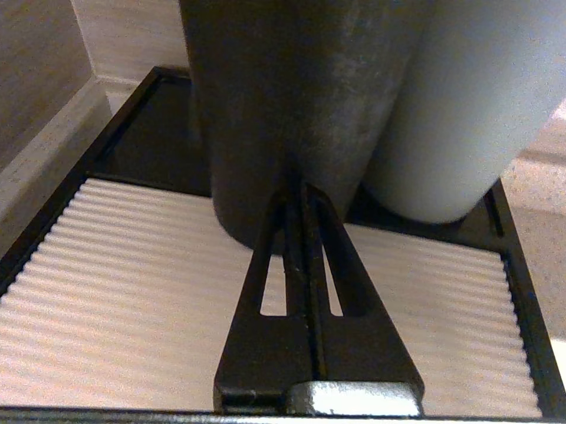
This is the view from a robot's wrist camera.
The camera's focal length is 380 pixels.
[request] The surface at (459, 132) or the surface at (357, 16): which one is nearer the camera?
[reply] surface at (357, 16)
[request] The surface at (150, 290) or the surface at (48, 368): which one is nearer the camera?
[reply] surface at (48, 368)
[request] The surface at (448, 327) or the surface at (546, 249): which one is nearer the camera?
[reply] surface at (448, 327)
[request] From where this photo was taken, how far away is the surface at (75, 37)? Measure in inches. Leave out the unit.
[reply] 10.1
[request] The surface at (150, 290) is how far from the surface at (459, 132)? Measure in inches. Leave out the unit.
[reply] 5.2
